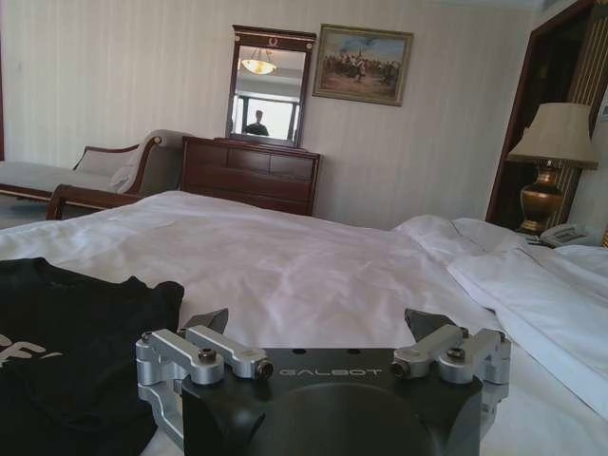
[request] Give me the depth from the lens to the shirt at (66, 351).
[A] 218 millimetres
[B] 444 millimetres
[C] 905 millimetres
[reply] [B] 444 millimetres
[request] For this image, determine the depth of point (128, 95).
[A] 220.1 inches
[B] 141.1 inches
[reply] [B] 141.1 inches
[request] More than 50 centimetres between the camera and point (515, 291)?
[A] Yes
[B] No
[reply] [A] Yes
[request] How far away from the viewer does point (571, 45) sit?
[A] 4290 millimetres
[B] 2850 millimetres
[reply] [B] 2850 millimetres
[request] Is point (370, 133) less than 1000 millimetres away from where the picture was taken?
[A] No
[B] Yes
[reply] [A] No
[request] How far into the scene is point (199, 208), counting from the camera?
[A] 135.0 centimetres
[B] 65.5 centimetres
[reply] [A] 135.0 centimetres
